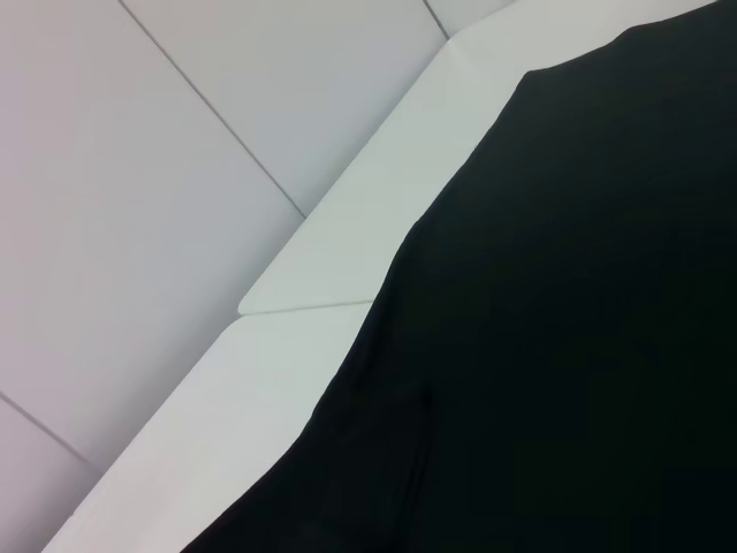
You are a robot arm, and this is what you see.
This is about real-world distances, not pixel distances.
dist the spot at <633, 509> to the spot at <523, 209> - 29.5cm
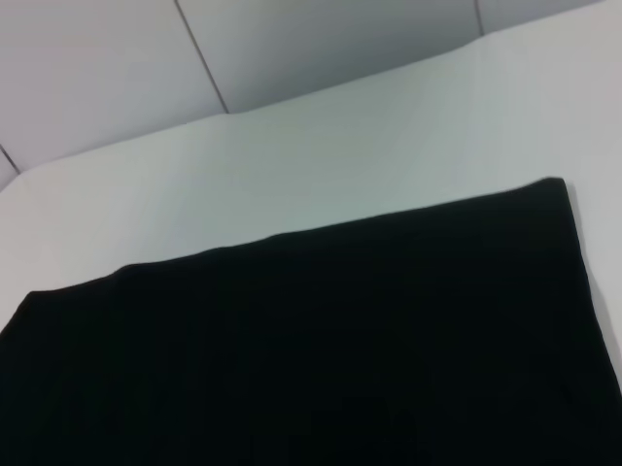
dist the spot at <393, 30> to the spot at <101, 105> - 46.1cm
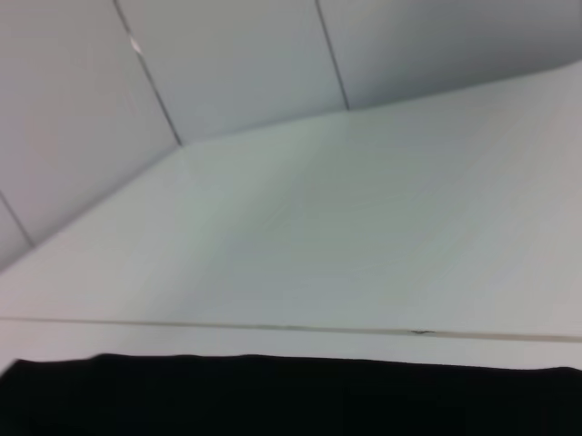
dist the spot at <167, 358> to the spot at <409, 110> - 58.0cm
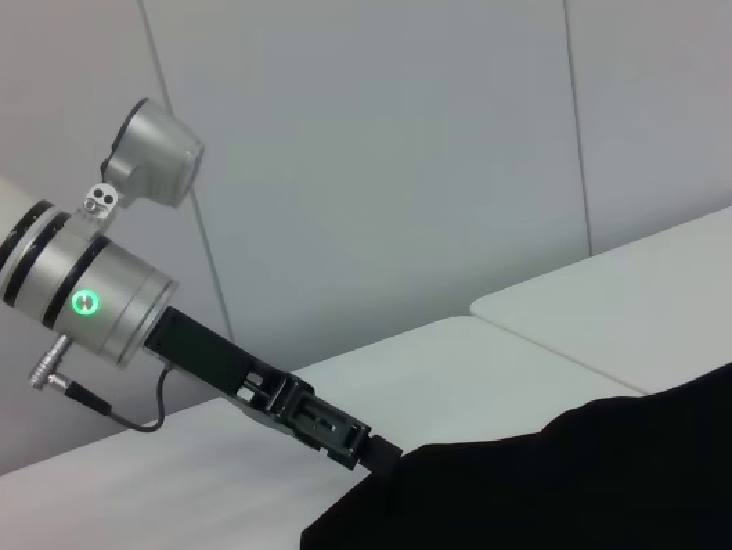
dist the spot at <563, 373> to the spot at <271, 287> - 29.0cm
